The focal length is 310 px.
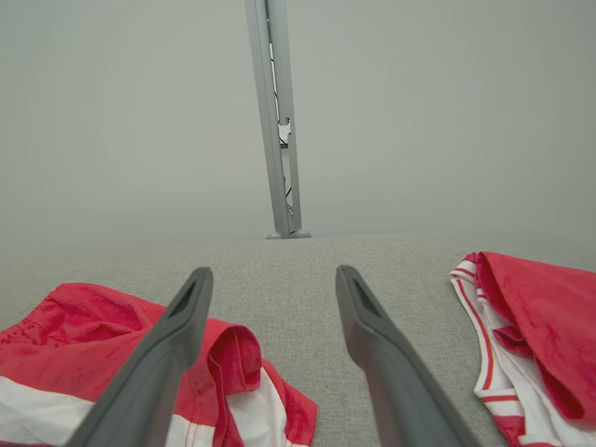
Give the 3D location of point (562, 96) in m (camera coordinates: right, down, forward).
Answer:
(0.507, -0.243, 0.636)

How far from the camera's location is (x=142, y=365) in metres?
0.066

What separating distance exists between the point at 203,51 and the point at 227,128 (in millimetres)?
151

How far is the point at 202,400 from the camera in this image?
166 mm

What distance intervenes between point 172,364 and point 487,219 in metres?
0.818

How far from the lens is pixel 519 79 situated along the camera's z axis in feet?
2.062

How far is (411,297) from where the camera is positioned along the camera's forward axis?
0.309m

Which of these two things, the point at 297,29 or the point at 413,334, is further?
the point at 297,29

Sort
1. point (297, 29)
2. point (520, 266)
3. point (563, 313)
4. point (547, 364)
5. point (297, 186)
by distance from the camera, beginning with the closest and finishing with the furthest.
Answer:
1. point (547, 364)
2. point (563, 313)
3. point (520, 266)
4. point (297, 29)
5. point (297, 186)

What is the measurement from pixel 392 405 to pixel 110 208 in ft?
2.820

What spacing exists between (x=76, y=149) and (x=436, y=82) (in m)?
0.804

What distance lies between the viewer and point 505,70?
62.3 cm

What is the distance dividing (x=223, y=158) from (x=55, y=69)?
0.401m

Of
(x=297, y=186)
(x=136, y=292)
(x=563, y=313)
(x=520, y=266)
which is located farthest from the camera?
(x=297, y=186)

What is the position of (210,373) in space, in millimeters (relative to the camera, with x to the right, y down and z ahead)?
(-50, 84, 161)

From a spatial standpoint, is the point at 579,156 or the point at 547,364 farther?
the point at 579,156

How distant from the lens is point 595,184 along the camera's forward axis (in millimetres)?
700

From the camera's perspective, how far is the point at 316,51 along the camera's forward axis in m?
0.622

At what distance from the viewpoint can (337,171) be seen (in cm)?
71.2

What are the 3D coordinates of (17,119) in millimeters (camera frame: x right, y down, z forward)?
(-659, -248, 665)

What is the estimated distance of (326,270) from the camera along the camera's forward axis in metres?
0.363

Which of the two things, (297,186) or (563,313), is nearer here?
(563,313)

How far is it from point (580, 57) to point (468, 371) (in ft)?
2.257
